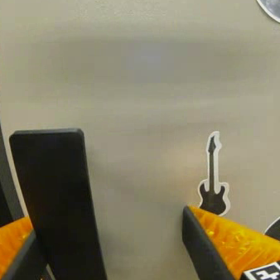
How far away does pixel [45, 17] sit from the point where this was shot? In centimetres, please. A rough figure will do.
Estimated at 12 cm.
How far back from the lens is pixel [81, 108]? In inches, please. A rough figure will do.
Estimated at 5 in.
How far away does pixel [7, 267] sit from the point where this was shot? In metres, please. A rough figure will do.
Roughly 0.09 m from the viewpoint.
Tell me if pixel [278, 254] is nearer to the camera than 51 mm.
No.
